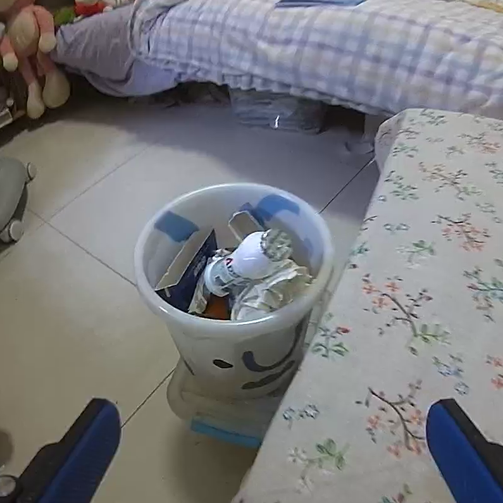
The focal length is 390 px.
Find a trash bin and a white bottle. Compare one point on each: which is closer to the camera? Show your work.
Trash bin: pixel (236, 359), depth ≈ 36.0 cm
White bottle: pixel (257, 257), depth ≈ 29.3 cm
Compare the depths: 29.3 < 36.0
Answer: white bottle
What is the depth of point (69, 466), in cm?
7.6
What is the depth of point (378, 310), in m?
0.292
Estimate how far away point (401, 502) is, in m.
0.197
